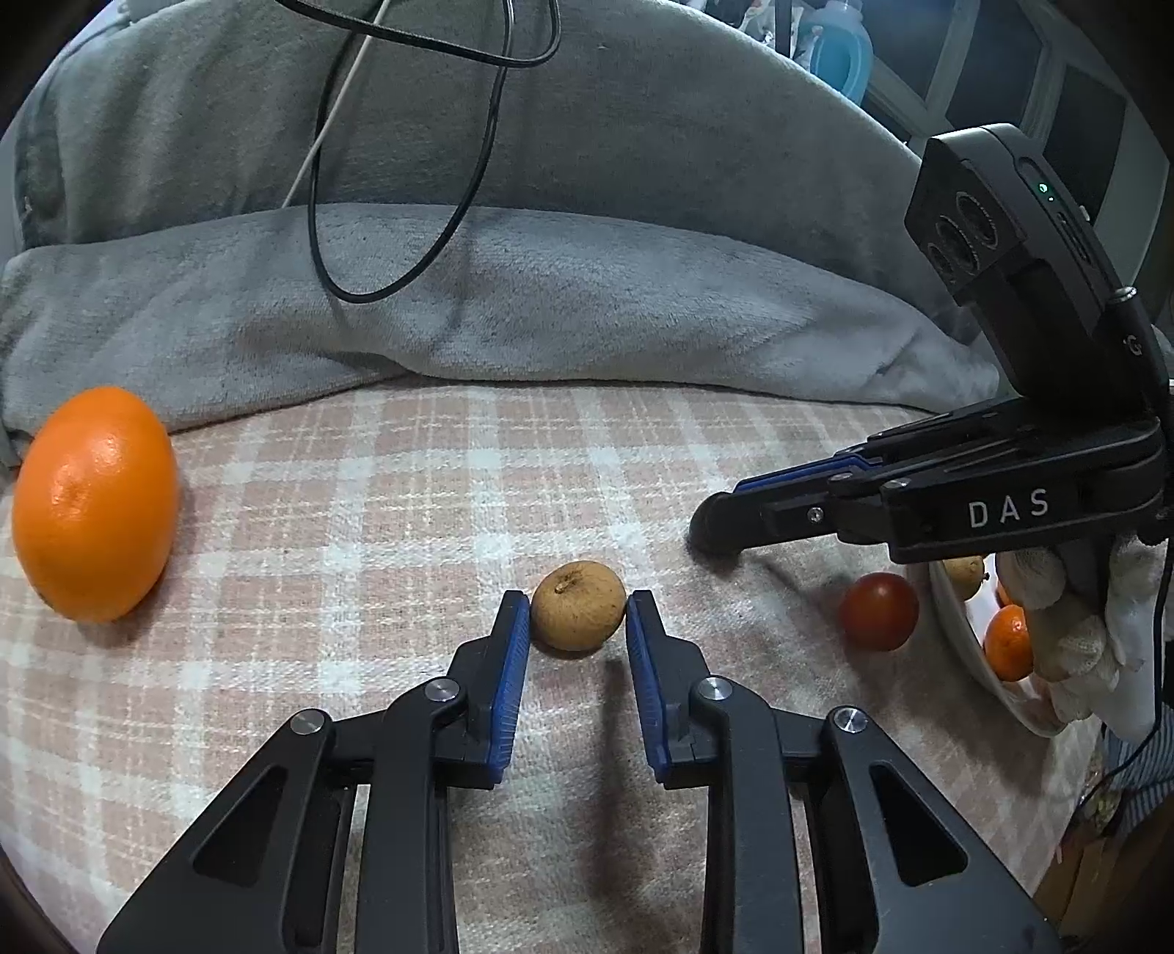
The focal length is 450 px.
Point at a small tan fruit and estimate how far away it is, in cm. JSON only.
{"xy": [577, 607], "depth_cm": 11.3}
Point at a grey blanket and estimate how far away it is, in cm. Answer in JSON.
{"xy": [711, 230], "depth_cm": 22.0}
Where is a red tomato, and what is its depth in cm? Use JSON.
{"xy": [878, 610], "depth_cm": 13.6}
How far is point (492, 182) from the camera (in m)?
0.173
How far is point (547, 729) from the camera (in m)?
0.109
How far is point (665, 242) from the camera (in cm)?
19.3
